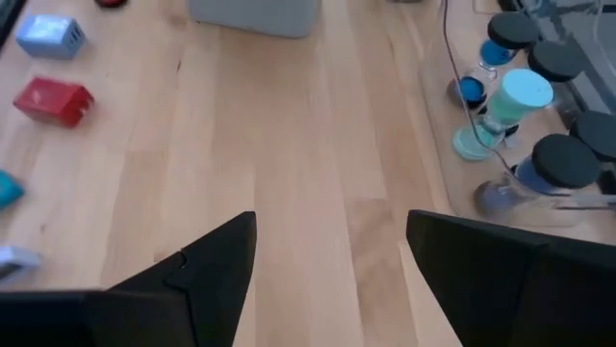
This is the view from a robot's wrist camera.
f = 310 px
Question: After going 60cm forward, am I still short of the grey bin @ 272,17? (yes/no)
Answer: No.

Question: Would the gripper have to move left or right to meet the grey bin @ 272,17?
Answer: left

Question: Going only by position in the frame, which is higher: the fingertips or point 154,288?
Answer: The fingertips.

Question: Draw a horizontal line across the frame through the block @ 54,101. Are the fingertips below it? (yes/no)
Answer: Yes.

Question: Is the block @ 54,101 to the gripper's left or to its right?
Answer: left

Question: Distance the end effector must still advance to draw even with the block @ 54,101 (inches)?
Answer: 9.8

